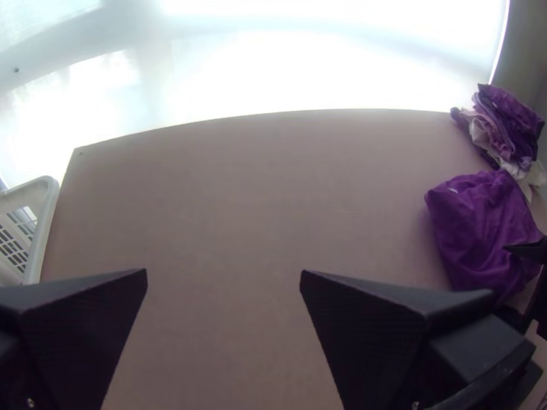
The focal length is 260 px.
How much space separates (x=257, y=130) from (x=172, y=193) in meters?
0.204

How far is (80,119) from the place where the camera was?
0.485 metres

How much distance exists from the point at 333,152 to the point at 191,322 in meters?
0.345

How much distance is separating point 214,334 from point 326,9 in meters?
0.664

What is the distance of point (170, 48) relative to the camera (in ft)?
1.498

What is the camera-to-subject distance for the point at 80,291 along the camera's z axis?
0.052 metres

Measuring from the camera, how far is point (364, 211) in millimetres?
361

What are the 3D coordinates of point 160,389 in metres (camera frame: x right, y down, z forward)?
(-0.098, 0.178, 0.186)

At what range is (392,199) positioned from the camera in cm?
38.4

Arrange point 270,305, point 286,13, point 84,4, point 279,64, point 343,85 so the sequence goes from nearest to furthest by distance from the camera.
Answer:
point 270,305
point 84,4
point 286,13
point 279,64
point 343,85

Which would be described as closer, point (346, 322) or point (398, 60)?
point (346, 322)

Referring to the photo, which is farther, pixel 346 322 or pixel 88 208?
pixel 88 208

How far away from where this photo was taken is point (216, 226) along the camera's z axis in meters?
0.321

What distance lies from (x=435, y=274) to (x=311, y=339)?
19.8 cm

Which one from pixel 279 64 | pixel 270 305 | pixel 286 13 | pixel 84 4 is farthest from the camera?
pixel 279 64

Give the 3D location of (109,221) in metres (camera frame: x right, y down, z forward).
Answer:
(-0.221, 0.022, 0.306)

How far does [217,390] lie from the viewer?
0.645 ft

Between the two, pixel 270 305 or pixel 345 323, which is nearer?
pixel 345 323

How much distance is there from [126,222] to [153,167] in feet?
0.370

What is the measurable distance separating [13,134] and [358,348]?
816 millimetres

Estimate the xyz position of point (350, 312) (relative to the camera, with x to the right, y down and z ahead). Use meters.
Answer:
(0.025, 0.033, 0.075)

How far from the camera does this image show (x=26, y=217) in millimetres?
337

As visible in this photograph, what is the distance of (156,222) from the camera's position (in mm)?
314
